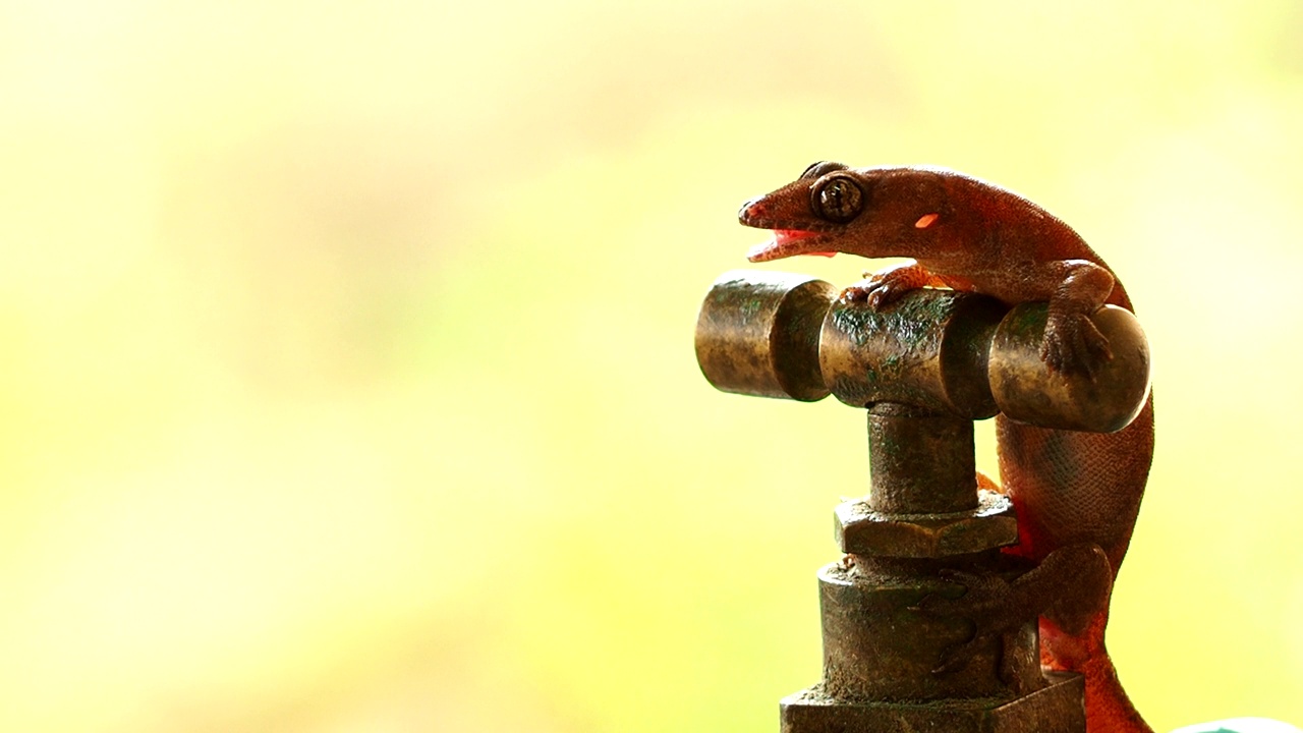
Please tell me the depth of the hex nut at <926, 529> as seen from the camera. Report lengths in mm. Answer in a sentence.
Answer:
The depth of the hex nut at <926, 529> is 260 mm.
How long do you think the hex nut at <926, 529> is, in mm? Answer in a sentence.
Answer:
At full length, the hex nut at <926, 529> measures close to 20 mm.
